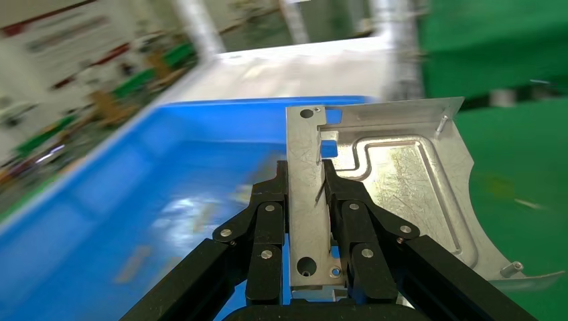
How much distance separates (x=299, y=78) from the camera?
616 millimetres

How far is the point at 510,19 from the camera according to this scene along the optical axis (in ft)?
4.029

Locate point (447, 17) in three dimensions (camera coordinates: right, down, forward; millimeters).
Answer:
(830, -746, 1469)

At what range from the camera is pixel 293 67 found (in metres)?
0.666

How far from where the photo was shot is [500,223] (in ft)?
1.680

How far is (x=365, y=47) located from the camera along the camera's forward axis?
0.632m

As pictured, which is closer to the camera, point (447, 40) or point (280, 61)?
point (280, 61)

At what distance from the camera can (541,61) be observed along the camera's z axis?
1.234 meters

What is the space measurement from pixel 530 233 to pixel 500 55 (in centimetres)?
110.7

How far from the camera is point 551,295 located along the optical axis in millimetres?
408

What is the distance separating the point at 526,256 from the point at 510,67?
3.865 ft

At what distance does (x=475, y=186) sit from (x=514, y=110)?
288mm

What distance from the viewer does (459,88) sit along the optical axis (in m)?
1.385

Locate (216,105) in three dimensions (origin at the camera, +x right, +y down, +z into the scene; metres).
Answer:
(-0.101, -0.087, 0.429)

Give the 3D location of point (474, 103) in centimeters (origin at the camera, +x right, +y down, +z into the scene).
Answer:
(91.3, -29.0, 139.1)

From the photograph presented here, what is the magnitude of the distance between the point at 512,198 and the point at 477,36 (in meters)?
1.007

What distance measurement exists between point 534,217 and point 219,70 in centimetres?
73.7

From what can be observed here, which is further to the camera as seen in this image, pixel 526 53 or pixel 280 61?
pixel 526 53

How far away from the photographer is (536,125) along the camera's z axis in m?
0.654

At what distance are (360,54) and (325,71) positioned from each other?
0.087 meters

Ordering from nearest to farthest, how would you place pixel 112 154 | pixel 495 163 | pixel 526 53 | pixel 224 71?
1. pixel 112 154
2. pixel 495 163
3. pixel 224 71
4. pixel 526 53

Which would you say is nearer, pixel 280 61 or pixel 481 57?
pixel 280 61

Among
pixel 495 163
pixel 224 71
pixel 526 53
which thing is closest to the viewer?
pixel 495 163
